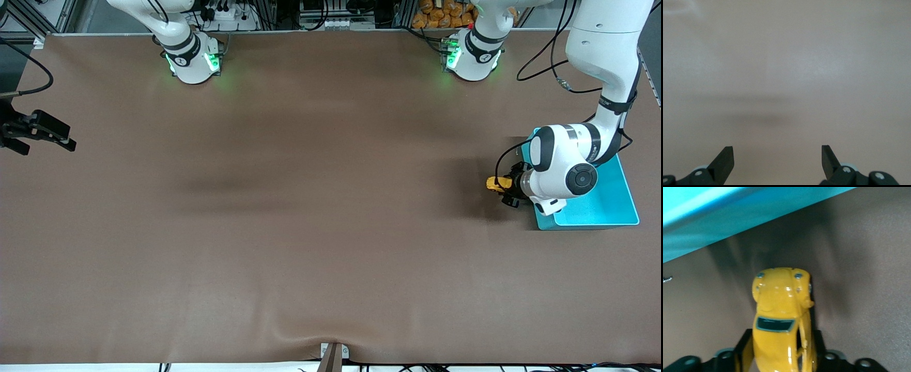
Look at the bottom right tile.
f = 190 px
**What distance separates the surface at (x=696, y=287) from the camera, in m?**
approx. 0.204 m

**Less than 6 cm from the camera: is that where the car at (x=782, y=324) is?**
no

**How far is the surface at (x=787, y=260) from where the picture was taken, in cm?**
approx. 16.3 cm

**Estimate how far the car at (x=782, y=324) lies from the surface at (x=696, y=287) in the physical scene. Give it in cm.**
approx. 11.3 cm

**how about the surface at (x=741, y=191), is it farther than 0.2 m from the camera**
no

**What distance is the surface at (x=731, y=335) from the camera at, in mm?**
approx. 203 mm

